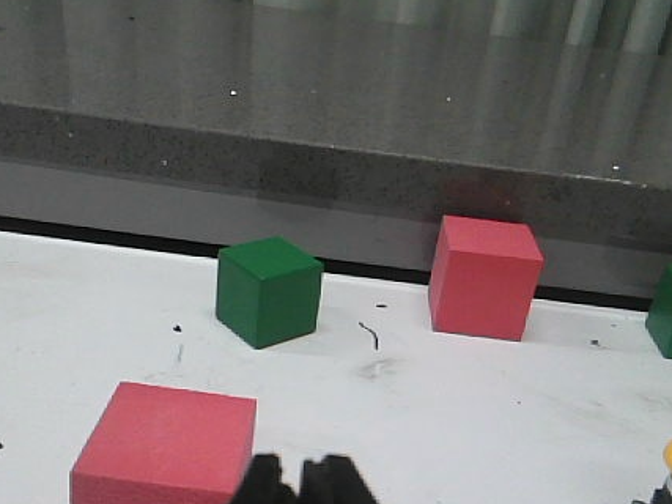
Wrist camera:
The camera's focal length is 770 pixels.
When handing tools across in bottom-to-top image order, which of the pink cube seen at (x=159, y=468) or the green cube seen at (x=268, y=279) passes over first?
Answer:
the pink cube
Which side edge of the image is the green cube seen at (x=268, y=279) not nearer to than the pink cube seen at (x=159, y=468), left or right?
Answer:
left
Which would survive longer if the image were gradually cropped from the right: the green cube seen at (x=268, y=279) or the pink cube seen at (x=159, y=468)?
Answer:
the pink cube
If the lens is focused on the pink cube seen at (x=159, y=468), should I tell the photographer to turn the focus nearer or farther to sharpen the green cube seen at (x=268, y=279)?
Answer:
farther
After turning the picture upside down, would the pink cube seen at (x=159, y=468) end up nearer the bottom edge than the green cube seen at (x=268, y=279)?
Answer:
no
